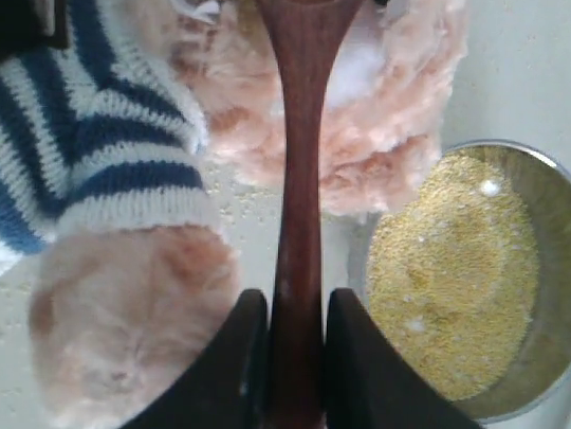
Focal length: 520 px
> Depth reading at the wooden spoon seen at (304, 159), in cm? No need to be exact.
~11 centimetres
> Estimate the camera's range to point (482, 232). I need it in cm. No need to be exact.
~28 centimetres
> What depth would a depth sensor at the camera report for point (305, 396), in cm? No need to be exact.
~10 centimetres
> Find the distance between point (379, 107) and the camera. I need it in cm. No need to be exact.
~15 centimetres
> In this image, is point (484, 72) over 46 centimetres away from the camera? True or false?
false
